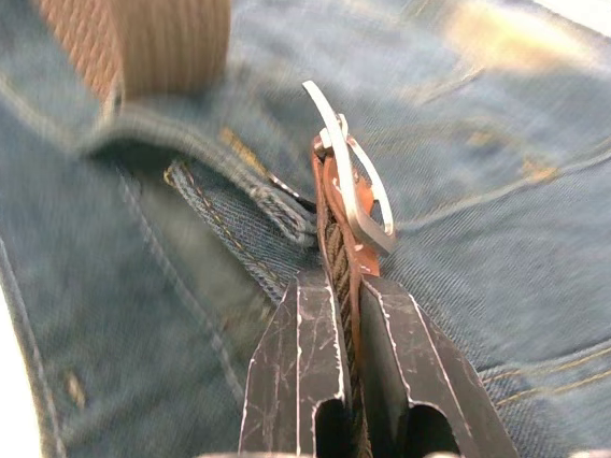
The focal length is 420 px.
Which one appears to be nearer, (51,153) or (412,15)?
(51,153)

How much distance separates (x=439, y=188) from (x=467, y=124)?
0.208ft

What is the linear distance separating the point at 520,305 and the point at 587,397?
31 millimetres

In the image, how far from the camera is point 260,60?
220mm

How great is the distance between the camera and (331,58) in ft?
0.795

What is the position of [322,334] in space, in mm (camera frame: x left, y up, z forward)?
(-3, -17, 67)

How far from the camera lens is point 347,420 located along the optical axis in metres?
0.061

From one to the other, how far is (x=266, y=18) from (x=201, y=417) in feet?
0.792

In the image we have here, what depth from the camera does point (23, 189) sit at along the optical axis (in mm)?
139

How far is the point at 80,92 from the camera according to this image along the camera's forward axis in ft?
0.554

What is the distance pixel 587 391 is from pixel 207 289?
0.114 m

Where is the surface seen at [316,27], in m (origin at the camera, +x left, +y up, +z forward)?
(-0.007, 0.127, 0.269)

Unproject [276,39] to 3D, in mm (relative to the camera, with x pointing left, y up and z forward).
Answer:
(16, 109, 247)

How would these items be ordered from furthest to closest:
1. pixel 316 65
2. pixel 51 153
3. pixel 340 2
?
1. pixel 340 2
2. pixel 316 65
3. pixel 51 153

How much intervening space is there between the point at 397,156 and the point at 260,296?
0.095 meters

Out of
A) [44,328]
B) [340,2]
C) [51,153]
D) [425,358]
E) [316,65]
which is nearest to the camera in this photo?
[425,358]

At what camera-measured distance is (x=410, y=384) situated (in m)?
0.061

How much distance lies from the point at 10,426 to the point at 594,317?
0.168 m

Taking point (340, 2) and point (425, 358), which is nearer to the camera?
point (425, 358)

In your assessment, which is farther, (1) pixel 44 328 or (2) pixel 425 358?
(1) pixel 44 328

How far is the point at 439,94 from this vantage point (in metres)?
0.231

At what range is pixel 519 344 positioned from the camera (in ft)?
0.414

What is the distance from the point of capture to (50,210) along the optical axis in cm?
13.4
